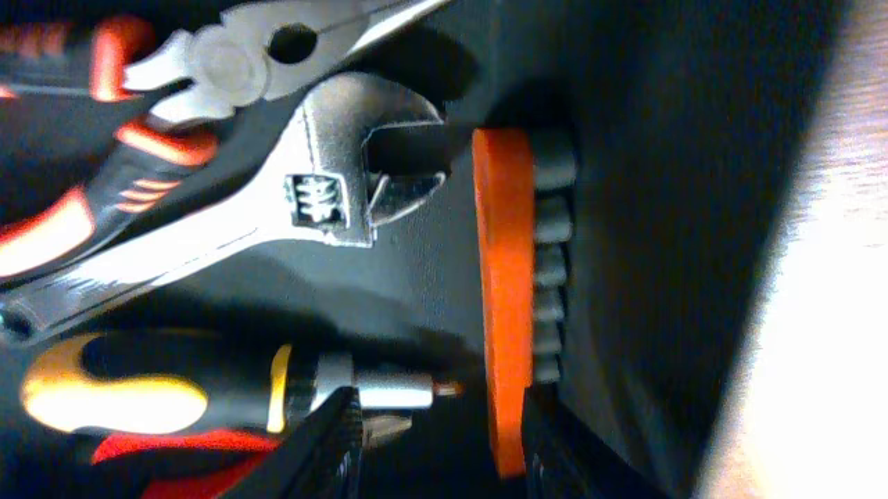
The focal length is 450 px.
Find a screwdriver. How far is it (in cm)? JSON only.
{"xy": [158, 381], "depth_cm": 12.0}
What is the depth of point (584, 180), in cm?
10.7
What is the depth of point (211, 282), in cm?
13.2
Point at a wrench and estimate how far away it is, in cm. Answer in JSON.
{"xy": [303, 201], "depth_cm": 11.4}
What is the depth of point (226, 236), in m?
0.118
